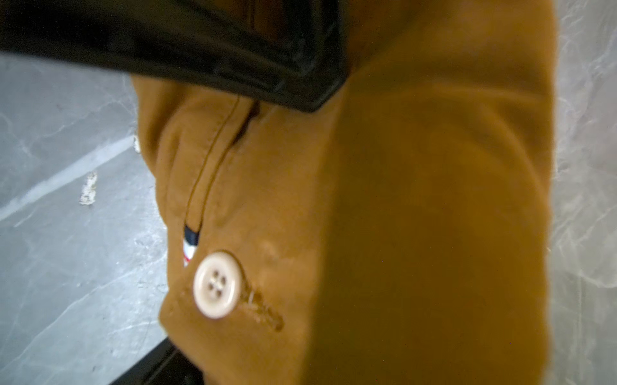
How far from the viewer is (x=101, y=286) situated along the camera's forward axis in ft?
0.329

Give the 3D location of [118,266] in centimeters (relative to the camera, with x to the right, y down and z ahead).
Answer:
(-9.3, 3.2, 10.2)

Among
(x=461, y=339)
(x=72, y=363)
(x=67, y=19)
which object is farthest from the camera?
(x=72, y=363)

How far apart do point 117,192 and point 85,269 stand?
35 millimetres

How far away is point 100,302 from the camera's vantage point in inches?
3.92

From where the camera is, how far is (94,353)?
9.7cm

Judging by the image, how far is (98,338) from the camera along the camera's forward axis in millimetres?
98

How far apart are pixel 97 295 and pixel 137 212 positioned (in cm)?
3.8

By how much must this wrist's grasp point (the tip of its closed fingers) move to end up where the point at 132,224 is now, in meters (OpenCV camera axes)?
(-0.088, -0.037, 0.009)

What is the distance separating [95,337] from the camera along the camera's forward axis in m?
0.097

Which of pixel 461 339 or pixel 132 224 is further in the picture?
pixel 132 224

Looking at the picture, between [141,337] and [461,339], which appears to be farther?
[141,337]

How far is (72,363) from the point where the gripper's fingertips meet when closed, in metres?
0.108

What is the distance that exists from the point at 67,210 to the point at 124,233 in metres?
0.024

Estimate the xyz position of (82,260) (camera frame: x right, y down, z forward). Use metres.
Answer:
(-0.107, 0.029, 0.100)

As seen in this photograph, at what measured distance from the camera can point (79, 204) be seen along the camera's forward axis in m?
0.100

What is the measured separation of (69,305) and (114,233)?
0.034 metres

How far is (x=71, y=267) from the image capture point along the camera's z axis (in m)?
0.099

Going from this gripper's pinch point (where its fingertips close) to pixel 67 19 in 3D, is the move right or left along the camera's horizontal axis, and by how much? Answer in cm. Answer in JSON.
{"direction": "left", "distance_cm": 3.7}

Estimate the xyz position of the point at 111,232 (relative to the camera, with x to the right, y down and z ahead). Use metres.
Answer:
(-0.096, 0.017, 0.102)

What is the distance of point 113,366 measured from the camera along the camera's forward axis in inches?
3.84

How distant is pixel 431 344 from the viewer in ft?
0.225

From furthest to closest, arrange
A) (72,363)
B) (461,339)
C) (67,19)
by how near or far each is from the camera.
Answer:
(72,363) → (461,339) → (67,19)
